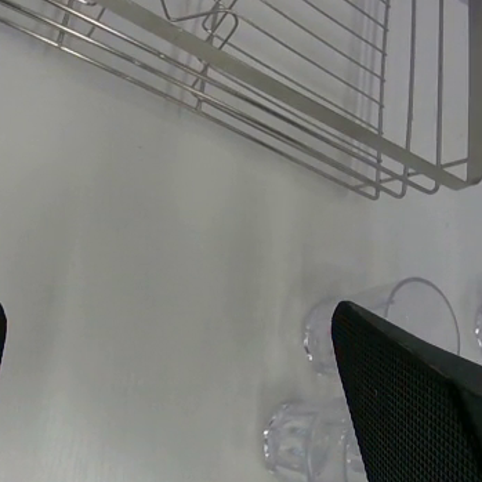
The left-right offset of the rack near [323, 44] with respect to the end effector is 14.5 cm to the right.
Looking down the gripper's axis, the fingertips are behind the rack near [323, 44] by 40.1 cm.
